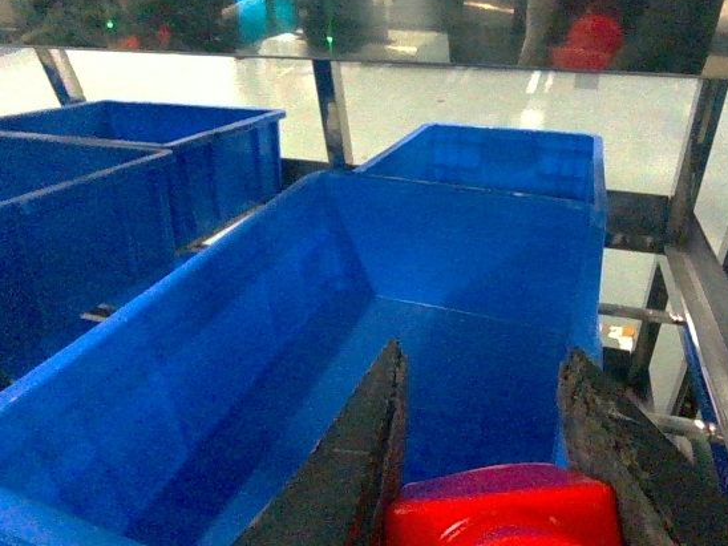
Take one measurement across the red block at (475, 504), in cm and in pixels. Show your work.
Actual size ~ 3.2 cm
Edge pixels: (393, 504), (615, 504)
Apparent size = 615 - 393 = 222 px
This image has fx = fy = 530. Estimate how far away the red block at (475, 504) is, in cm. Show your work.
Depth = focal length * actual size / apparent size = 530 * 3.2 / 222 = 7.6 cm
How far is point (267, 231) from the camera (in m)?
0.53
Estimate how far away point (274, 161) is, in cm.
111.2
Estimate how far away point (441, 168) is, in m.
1.01
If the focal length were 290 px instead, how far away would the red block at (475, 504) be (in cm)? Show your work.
Depth = focal length * actual size / apparent size = 290 * 3.2 / 222 = 4.2 cm
